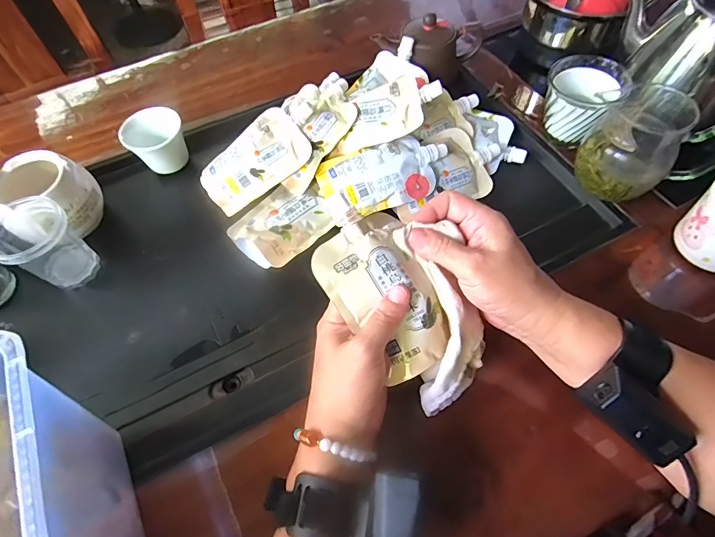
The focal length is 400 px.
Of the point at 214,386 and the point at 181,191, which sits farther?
the point at 181,191

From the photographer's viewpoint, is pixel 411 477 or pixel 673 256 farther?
pixel 673 256

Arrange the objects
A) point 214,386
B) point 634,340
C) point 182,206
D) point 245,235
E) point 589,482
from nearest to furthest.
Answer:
1. point 634,340
2. point 589,482
3. point 214,386
4. point 245,235
5. point 182,206

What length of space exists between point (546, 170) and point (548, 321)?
277 millimetres

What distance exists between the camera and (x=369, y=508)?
258 millimetres

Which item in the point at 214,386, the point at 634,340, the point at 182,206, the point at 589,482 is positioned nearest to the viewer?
the point at 634,340

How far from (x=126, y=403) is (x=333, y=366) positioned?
0.708 feet

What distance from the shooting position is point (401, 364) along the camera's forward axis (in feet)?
1.05

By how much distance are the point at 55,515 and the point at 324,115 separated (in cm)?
42.6

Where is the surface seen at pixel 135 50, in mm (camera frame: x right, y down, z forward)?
(-1069, -1052, 1922)

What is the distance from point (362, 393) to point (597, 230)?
1.121 feet

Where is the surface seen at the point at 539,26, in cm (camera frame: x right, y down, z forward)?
(25.0, -33.1, 54.8)

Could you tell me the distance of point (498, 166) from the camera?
49.4cm

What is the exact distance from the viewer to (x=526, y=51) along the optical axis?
58.5 cm

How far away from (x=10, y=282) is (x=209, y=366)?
263 millimetres

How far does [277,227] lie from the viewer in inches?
16.96

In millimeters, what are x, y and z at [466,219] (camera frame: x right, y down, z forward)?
(88, -39, 321)

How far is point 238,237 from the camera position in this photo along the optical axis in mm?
429

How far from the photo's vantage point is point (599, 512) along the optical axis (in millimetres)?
308

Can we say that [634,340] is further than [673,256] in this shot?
No

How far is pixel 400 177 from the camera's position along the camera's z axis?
0.45 meters

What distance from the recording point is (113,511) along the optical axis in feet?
0.91

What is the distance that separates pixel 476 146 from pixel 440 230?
23.1 cm
